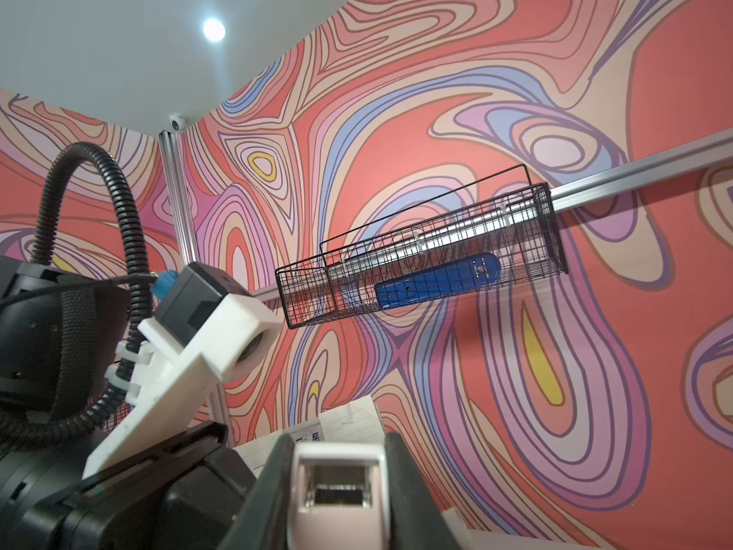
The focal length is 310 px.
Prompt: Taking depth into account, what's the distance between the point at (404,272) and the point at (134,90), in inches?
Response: 29.3

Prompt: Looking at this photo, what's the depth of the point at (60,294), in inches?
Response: 6.0

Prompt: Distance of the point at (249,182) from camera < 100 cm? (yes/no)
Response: Yes.

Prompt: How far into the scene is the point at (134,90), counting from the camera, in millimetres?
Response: 685

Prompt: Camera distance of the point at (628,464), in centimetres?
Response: 45.2

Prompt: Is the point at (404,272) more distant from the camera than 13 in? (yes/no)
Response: Yes.

